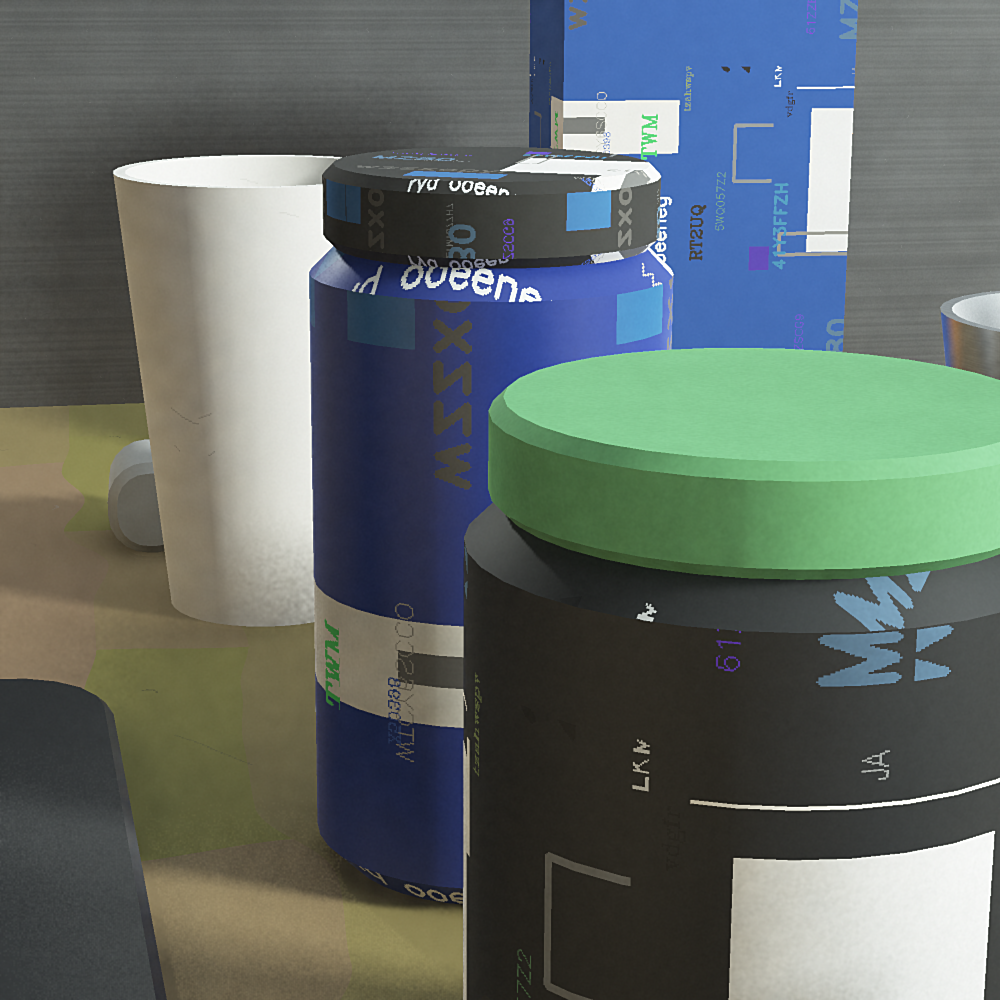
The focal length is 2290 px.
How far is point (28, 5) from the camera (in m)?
0.913
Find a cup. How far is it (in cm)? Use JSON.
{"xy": [228, 373], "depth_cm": 56.9}
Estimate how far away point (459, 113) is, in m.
0.956
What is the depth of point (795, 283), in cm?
78.0
